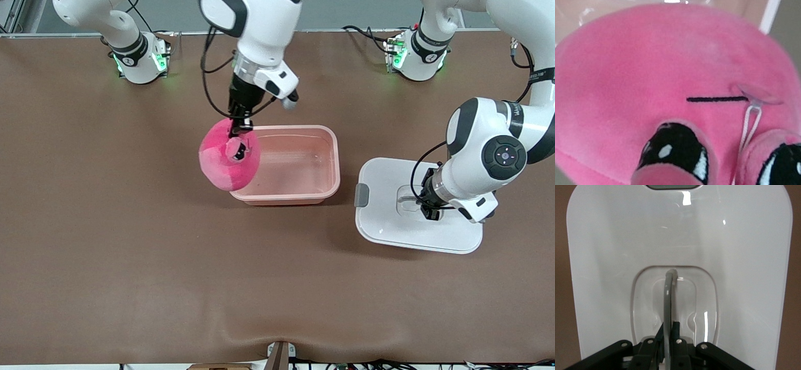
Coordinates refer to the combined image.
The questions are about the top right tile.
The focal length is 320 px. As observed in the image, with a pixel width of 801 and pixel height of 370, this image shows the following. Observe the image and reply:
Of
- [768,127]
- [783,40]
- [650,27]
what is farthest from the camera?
[783,40]

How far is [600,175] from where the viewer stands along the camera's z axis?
18.8 centimetres

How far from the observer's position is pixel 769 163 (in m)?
0.14

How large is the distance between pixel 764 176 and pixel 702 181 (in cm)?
2.9

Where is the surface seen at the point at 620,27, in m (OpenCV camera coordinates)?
(-0.036, -0.041, 0.202)

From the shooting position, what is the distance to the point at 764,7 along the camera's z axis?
1.033ft

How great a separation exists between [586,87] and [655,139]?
68 millimetres

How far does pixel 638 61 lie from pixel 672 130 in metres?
0.06

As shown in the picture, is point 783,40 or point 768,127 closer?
point 768,127

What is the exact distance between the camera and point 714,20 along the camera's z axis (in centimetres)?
20.6

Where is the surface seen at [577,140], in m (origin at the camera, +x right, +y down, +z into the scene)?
(-0.057, 0.027, 0.190)

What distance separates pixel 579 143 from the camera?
7.48 inches

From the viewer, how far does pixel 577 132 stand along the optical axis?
190mm

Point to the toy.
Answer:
[672, 112]

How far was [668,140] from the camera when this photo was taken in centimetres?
14.1

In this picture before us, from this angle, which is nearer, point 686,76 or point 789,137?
point 789,137

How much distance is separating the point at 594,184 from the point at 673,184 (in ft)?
0.28

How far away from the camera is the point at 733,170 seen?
16.8cm
